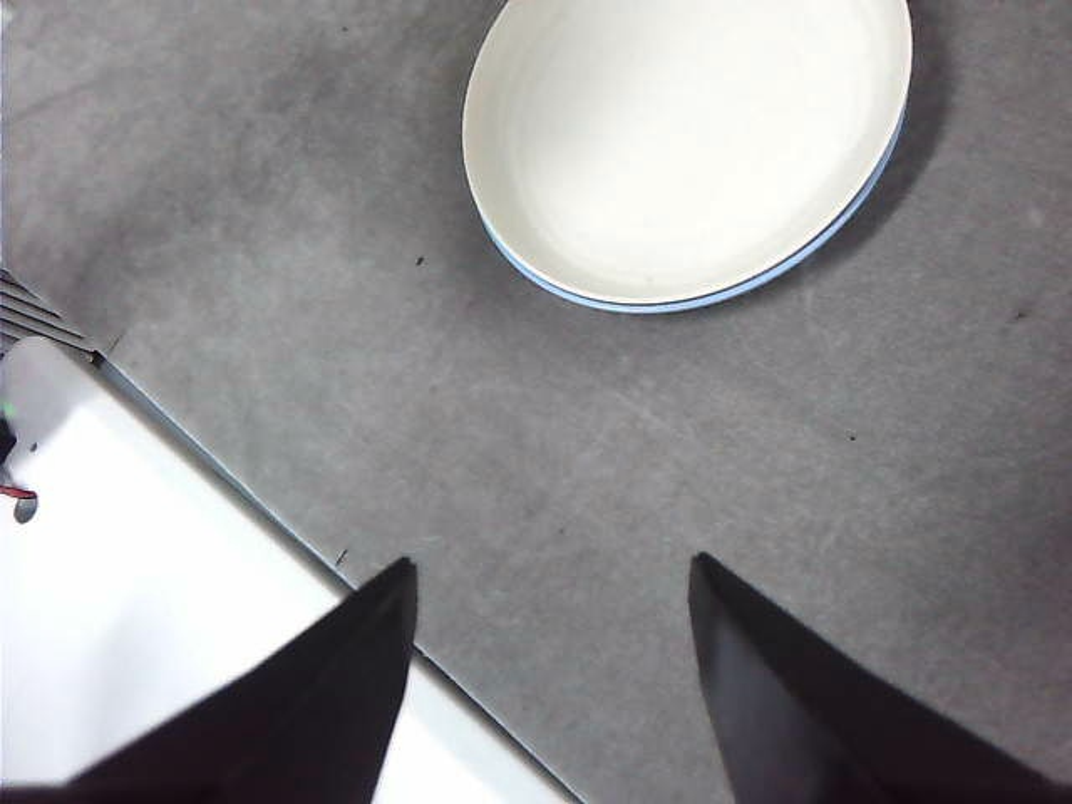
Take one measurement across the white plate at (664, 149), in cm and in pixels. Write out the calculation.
Real size ≈ 19.4 cm
Edges: (464, 154), (886, 154)
Size in the image = 886 − 464 = 422 px
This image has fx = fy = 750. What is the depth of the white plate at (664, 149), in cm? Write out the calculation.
Depth = focal length × real size / size in the image = 750 × 19.4 / 422 = 34.5 cm
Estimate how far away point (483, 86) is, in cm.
38.3
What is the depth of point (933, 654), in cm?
27.3
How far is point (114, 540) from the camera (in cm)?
41.9
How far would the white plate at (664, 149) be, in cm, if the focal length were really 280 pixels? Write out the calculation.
Depth = focal length × real size / size in the image = 280 × 19.4 / 422 = 12.9 cm
